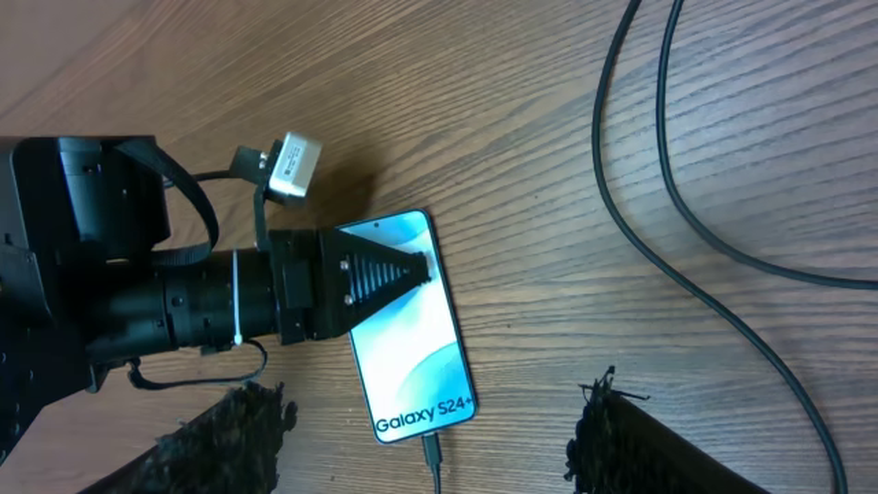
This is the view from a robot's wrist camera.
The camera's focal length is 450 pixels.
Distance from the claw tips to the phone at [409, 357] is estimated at 237 millimeters.
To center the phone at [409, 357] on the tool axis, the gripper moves 20 millimeters to the left and 139 millimeters down.
